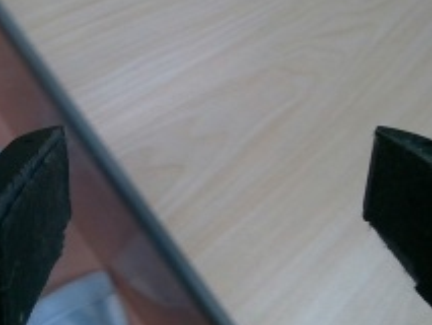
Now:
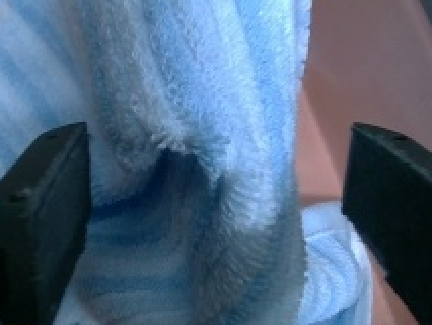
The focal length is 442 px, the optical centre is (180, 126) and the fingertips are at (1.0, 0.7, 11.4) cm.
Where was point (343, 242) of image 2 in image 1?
[94, 319]
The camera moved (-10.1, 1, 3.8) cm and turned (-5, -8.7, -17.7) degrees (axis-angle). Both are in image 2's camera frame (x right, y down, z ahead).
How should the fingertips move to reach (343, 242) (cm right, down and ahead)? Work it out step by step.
In image 1: (94, 319)
Lens distortion: small
With the camera's turn undone = (94, 319) rotated by (5, 8.7, 17.7) degrees = (117, 248)
Shift in x = 117 − 343 = -226 px
Pixels from centre = 117 − 180 = -63 px
Depth = (focal length × move right − pixels from centre × move ahead) ÷ shift = (442 × (-10.1) − (-63) × 3.8) ÷ (-226) = (-4464.2 − (-239.4)) ÷ (-226) = -4224.8 ÷ (-226) = 18.7 cm
Right of the camera = (x − centre x) × depth ÷ focal length = (343 − 180) × 18.7 ÷ 442 = 6.9 cm
Down from the camera = (y − centre y) × depth ÷ focal length = (242 − 126) × 18.7 ÷ 442 = 4.9 cm
From the fingertips = (right, down, depth) − fingertips = (6.9, 4.9, 18.7) − (1.0, 0.7, 11.4) = (5.9, 4.2, 7.3) cm
Between the fingers? no
